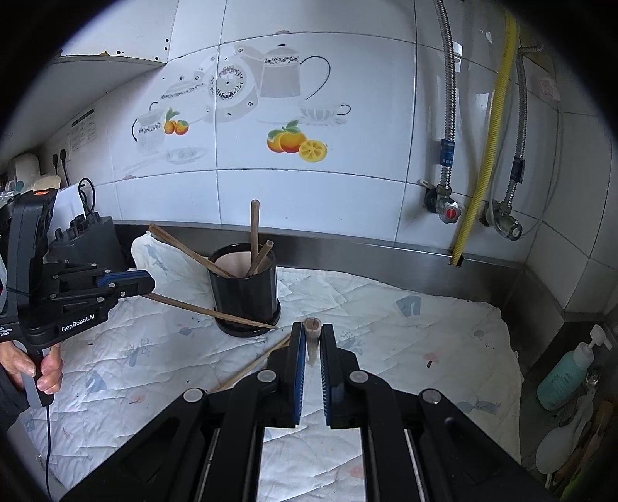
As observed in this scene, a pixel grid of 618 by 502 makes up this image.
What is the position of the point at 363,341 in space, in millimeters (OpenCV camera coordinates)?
(82, 116, 351)

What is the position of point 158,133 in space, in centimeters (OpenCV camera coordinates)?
(-31.0, -27.2, 35.3)

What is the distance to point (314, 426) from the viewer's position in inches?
9.12

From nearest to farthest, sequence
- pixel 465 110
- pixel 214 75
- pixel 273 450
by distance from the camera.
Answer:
pixel 273 450
pixel 465 110
pixel 214 75

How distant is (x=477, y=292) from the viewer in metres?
0.393

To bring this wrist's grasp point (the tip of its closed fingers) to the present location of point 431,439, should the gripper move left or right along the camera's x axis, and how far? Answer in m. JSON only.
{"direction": "right", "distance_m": 0.032}

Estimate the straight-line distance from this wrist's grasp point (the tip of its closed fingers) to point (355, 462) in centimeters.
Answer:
19.4

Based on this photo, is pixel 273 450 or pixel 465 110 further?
pixel 465 110

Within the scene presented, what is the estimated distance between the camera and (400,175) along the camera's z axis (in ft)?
1.132

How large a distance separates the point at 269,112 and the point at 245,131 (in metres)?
0.053

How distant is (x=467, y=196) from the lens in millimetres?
335

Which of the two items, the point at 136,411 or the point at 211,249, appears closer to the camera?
the point at 136,411

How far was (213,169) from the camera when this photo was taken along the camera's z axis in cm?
38.8

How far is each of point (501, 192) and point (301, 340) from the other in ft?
1.364

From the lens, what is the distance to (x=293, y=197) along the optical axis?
395 mm

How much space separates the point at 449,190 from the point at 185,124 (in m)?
0.474

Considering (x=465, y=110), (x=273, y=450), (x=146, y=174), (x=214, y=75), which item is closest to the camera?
(x=273, y=450)

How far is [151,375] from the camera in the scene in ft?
0.849

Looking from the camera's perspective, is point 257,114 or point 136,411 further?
point 257,114

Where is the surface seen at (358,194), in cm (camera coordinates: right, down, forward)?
(7.9, -12.0, 37.4)

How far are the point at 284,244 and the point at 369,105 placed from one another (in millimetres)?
275

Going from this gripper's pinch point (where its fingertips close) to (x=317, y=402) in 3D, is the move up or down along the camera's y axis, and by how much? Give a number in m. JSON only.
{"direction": "down", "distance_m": 0.133}

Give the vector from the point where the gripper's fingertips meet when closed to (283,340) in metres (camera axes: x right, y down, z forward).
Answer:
(-0.041, 0.074, 0.212)

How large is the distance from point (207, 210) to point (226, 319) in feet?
0.738

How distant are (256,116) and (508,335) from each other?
1.938 ft

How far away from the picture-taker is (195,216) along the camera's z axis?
0.442m

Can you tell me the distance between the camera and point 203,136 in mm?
352
